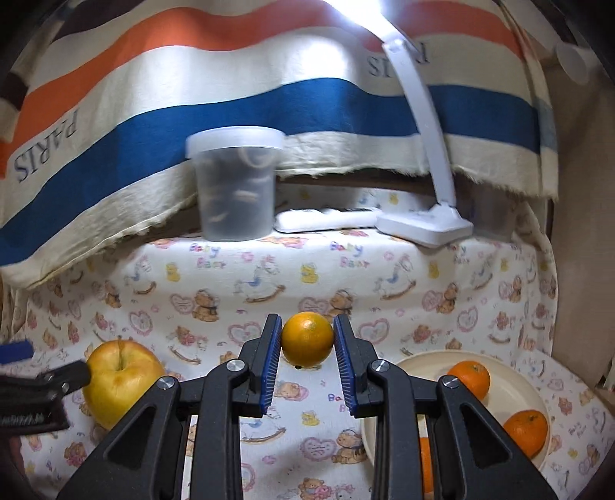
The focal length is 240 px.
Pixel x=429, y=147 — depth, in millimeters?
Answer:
231 millimeters.
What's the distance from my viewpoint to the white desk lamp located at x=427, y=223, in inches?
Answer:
8.6 inches.
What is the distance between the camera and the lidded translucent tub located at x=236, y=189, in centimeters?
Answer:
20.5 centimeters.
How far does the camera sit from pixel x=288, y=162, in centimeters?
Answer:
24.7 centimeters.
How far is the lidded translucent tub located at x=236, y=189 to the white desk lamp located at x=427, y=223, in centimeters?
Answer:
19.1 centimeters.
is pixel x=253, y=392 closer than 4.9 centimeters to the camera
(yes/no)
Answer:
No.
